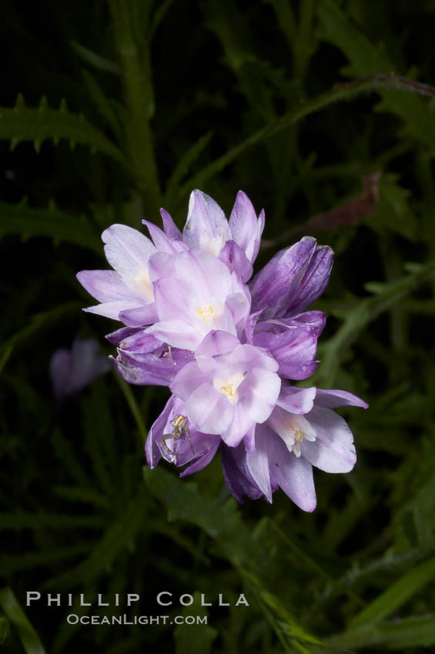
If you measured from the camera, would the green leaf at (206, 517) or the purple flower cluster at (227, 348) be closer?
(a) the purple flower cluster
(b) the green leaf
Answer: a
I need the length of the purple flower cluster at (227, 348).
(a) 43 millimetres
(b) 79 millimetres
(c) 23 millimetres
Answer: a
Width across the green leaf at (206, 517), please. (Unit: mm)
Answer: 7 millimetres.
